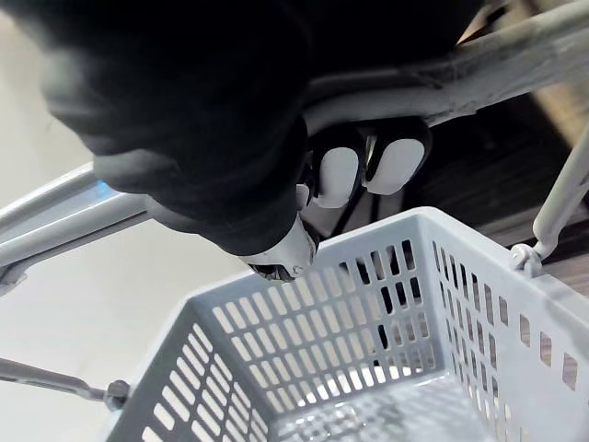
Which one is farther, camera-wise: the spot at pixel 483,288 or the spot at pixel 414,319? the spot at pixel 414,319
What's the depth of the spot at pixel 529,335 in this frame? Use mm. approximately 151 mm
Does the gap between the lens and the spot at pixel 389,364 exceed 700 mm? Yes or no? no
Quick one: how much further out is the spot at pixel 248,337 than the spot at pixel 538,388? Use mm. approximately 168 mm
